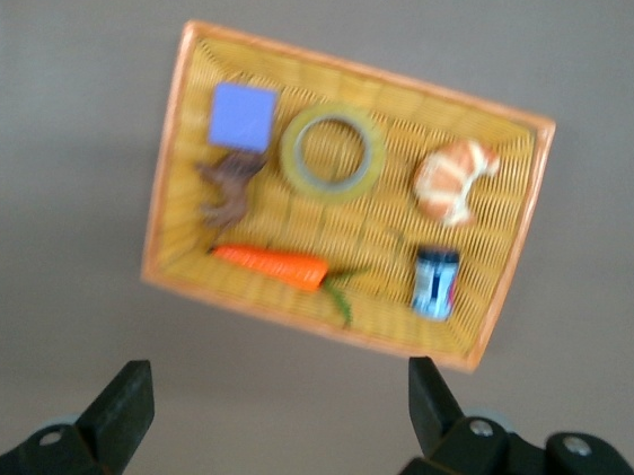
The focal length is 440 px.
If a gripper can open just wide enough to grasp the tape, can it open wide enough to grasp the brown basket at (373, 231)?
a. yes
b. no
b.
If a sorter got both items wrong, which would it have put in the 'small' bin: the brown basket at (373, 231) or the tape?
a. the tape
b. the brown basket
b.
